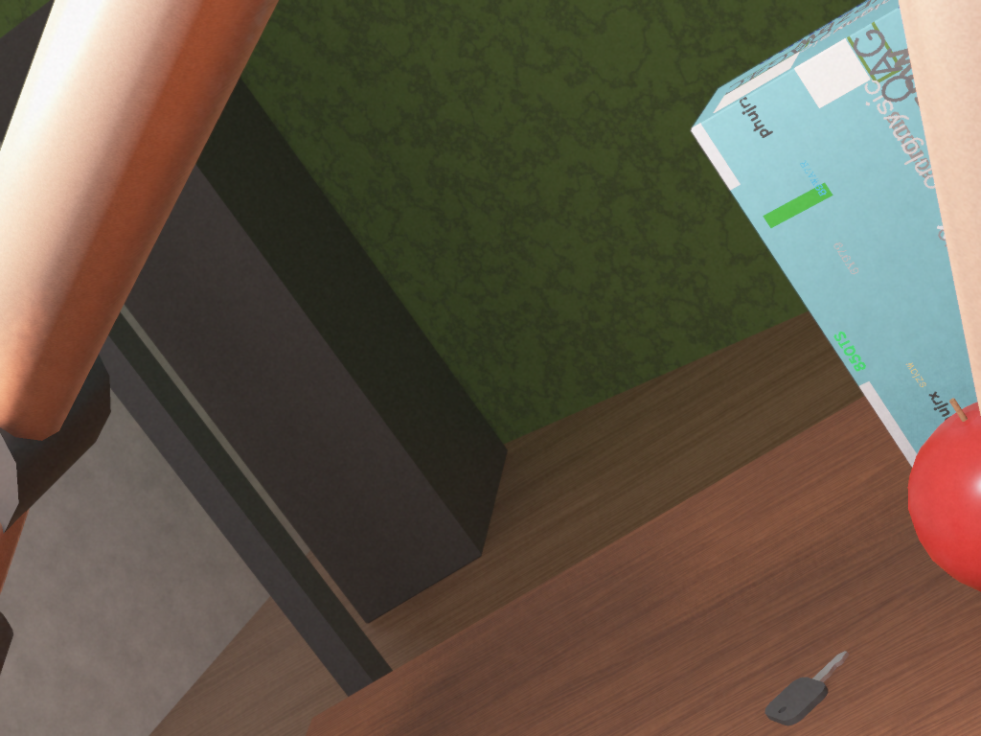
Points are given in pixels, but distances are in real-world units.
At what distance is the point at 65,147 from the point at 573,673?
0.534 metres

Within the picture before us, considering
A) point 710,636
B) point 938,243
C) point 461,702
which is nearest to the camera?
point 938,243

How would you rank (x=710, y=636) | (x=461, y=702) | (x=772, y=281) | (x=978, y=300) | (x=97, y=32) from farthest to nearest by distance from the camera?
(x=772, y=281)
(x=461, y=702)
(x=710, y=636)
(x=97, y=32)
(x=978, y=300)

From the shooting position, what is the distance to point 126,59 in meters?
0.442

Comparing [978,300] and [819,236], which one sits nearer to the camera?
[978,300]

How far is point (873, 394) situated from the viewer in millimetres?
825

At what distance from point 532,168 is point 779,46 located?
0.639m

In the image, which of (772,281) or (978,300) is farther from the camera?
(772,281)

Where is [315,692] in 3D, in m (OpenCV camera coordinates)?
(-0.348, 0.645, 3.436)

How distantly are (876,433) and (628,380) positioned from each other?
2.949 m

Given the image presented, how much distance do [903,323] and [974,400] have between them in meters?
0.050

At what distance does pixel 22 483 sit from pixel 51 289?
10.2 cm

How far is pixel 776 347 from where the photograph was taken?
3531mm

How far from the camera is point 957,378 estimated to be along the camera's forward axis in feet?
2.648

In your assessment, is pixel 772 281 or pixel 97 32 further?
pixel 772 281

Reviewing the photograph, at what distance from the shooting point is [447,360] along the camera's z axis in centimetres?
410.9

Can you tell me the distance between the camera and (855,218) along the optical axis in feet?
2.585

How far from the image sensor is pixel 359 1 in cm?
370.1

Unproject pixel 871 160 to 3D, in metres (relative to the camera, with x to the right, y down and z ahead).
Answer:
(0.171, -0.093, 0.773)

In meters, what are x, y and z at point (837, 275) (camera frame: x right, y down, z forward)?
(0.162, -0.043, 0.803)

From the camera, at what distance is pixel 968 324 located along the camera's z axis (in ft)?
1.050

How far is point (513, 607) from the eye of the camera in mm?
1073

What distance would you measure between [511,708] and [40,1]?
349.2 centimetres
